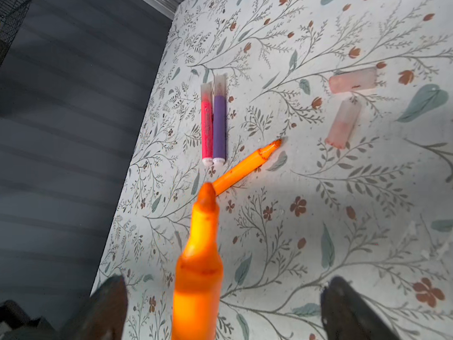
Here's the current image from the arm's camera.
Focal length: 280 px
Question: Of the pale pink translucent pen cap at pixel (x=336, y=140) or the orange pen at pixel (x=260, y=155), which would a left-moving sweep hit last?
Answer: The orange pen.

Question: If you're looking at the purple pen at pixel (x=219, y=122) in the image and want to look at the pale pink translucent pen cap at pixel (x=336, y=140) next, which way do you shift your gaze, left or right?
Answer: Right.

